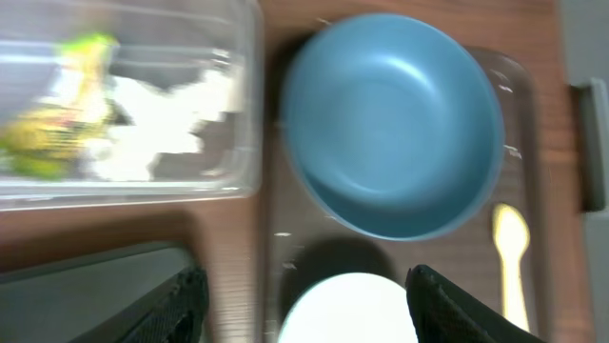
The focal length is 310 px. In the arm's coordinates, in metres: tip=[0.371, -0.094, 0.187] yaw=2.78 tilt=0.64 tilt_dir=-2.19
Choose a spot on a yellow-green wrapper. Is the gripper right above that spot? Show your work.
Yellow-green wrapper: at (57, 114)
Spot straight below the gripper: (265, 242)
Error right in the image ~ -0.162 m
Error up in the image ~ 0.096 m
Image right, in the arm's axes = (cos(yaw), sin(yaw)) = (cos(2.78), sin(2.78)) = (-0.935, 0.354)
Image up, in the arm's axes = (-sin(yaw), cos(yaw)) = (-0.354, -0.935)
Move = error right * image right + error up * image up = -0.162 * (-0.935, 0.354) + 0.096 * (-0.354, -0.935) = (0.117, -0.147) m
Target = tip + move = (0.371, -0.094) + (0.117, -0.147) = (0.488, -0.241) m
Distance to move = sqrt(0.117**2 + (-0.147)**2) = 0.188 m
Lined up (within 0.02 m)? 0.188 >= 0.02, so no
